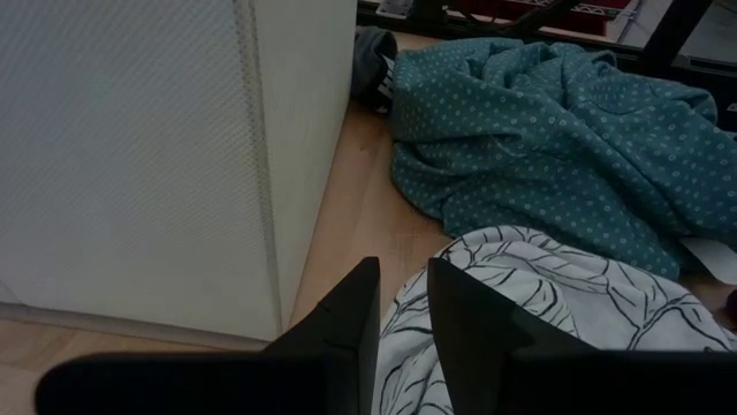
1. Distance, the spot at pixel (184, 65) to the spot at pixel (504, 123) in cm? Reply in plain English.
The segment joining the spot at pixel (184, 65) and the spot at pixel (504, 123) has a length of 17.7 centimeters.
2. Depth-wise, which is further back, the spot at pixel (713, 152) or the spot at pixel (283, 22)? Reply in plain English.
Checking the spot at pixel (713, 152) against the spot at pixel (283, 22), the farther from the camera turns out to be the spot at pixel (713, 152).
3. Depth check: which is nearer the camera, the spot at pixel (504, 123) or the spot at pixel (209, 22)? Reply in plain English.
When the spot at pixel (504, 123) and the spot at pixel (209, 22) are compared by distance to the camera, the closer is the spot at pixel (209, 22).
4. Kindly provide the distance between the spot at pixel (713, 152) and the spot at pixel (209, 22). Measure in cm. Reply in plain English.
In the real scene, the spot at pixel (713, 152) and the spot at pixel (209, 22) are separated by 27.1 centimeters, point to point.
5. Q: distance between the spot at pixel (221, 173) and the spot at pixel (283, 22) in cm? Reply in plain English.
The estimated distance from the spot at pixel (283, 22) to the spot at pixel (221, 173) is 5.1 centimeters.
